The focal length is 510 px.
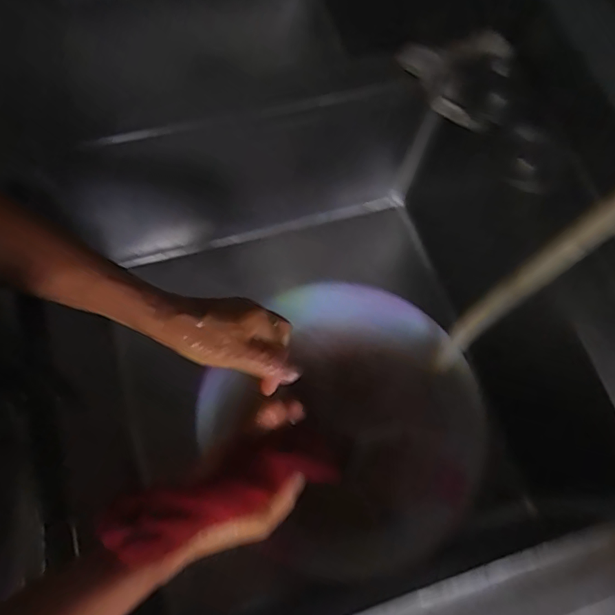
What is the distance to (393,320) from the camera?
2.147ft

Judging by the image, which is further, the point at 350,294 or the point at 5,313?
the point at 350,294

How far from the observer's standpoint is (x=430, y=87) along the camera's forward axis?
587 mm

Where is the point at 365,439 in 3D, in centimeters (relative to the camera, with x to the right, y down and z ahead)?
(7.5, 17.0, 65.7)

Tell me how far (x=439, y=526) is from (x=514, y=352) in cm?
22.4

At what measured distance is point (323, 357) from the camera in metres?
0.690

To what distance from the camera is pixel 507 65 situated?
611 millimetres

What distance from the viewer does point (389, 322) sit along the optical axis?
2.160ft

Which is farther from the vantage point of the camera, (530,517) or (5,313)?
(530,517)

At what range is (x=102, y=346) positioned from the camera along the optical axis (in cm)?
62.8

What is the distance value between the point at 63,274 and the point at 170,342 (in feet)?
0.303

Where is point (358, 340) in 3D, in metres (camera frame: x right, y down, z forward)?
(0.068, 0.044, 0.678)

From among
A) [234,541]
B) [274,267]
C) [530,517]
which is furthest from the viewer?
[274,267]

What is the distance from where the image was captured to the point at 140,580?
353 millimetres

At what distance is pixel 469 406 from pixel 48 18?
85.3 centimetres

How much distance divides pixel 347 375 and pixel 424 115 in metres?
0.340

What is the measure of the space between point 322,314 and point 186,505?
0.366m

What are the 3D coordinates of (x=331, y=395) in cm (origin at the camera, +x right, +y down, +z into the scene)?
(3.3, 11.7, 68.1)

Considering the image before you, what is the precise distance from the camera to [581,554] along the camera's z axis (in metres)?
0.438

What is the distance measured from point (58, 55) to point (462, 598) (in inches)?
36.03

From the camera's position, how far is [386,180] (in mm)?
766

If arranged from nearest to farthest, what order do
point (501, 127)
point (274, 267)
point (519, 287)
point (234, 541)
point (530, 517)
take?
point (234, 541) < point (519, 287) < point (501, 127) < point (530, 517) < point (274, 267)

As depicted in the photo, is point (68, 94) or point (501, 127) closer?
point (501, 127)
